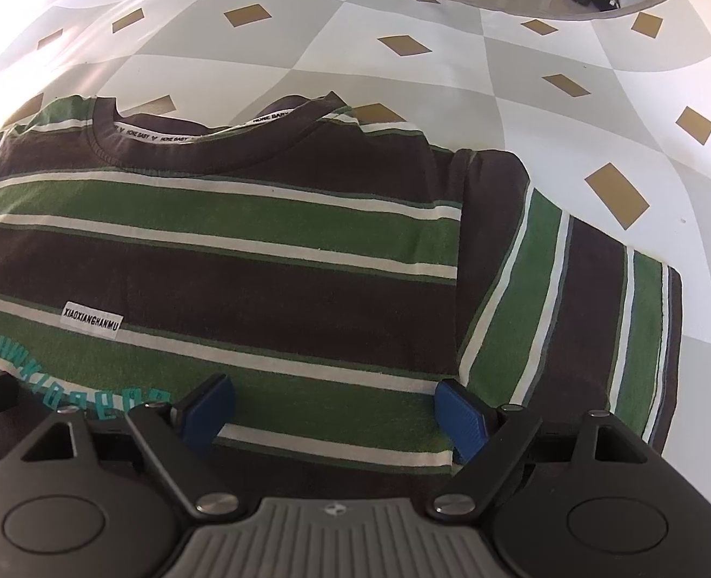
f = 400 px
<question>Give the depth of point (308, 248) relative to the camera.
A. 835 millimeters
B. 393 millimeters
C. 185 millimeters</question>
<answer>C</answer>
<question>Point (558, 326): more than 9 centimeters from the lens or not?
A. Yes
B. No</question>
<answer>A</answer>
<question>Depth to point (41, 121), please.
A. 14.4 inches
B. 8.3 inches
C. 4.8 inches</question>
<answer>B</answer>
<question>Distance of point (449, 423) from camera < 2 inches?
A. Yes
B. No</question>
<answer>B</answer>
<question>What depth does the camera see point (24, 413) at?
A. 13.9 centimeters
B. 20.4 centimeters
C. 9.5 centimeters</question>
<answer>A</answer>
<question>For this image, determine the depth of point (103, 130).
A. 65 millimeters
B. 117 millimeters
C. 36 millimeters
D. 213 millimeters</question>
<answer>D</answer>
